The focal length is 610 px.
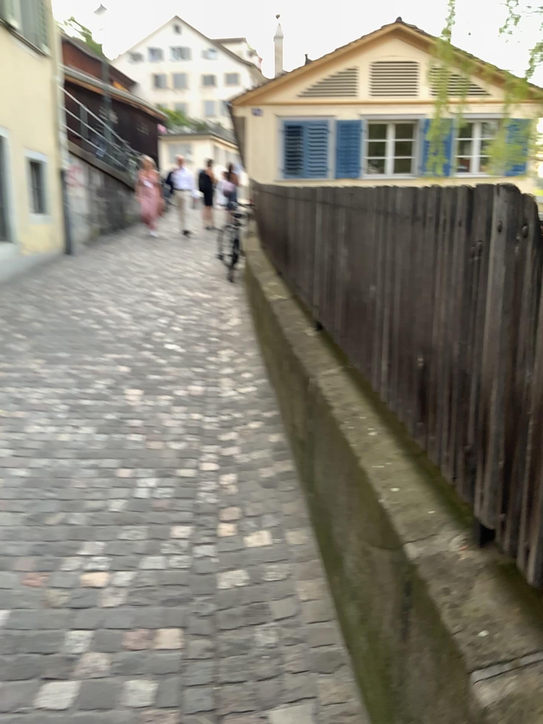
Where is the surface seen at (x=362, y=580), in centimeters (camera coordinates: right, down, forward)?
(22, 55, 152)

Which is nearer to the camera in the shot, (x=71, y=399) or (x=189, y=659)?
(x=189, y=659)

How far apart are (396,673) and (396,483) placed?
40 cm

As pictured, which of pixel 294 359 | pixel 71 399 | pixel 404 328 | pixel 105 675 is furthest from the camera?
pixel 71 399

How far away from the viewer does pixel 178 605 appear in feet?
6.70

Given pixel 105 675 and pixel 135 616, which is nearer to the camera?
pixel 105 675

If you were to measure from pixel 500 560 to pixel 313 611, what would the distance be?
3.29 ft

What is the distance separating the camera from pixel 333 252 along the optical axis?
2.31 m

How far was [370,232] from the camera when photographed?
5.73 feet

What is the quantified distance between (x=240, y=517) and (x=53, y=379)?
7.04 ft

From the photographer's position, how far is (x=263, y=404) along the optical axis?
12.3 ft

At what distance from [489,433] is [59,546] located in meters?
1.88

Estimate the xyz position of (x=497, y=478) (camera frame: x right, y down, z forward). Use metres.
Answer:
(0.37, 0.19, 1.00)

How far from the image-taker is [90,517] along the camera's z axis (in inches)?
99.9

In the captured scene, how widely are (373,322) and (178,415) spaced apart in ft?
6.89

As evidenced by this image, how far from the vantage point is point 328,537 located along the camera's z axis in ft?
6.56

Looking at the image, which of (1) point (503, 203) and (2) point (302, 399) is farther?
(2) point (302, 399)

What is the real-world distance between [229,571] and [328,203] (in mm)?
1426

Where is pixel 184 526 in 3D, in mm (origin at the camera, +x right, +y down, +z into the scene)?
(-365, 682, 2498)

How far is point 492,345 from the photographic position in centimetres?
99

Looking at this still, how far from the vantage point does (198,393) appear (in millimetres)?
3982

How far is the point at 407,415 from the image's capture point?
1.45 m

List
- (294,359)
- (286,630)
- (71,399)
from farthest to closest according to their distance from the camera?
(71,399)
(294,359)
(286,630)
